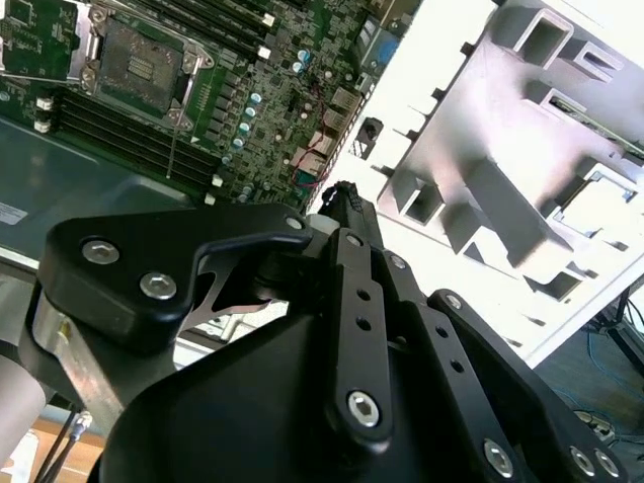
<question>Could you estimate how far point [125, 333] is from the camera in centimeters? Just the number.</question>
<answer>7.1</answer>
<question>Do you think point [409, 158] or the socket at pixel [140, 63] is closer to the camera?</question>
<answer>socket at pixel [140, 63]</answer>
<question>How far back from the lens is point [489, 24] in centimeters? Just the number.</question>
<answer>30.6</answer>
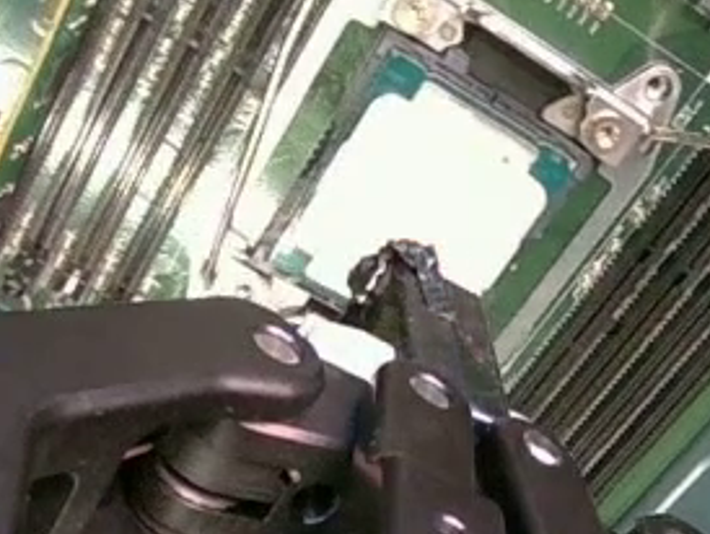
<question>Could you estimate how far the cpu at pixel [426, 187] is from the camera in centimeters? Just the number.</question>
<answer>21.8</answer>
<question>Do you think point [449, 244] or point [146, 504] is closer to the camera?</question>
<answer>point [146, 504]</answer>
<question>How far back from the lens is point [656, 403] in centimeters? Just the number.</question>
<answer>24.6</answer>
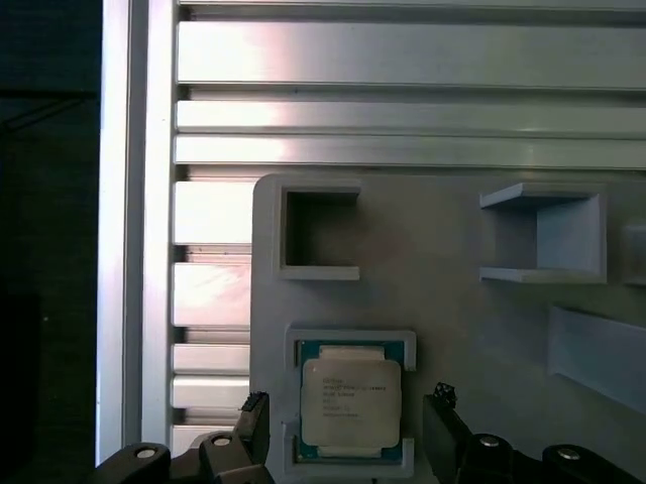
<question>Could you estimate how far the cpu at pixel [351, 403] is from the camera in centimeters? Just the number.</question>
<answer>17.3</answer>
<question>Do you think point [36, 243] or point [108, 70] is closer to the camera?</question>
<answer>point [108, 70]</answer>
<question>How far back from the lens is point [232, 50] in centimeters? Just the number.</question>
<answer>19.8</answer>
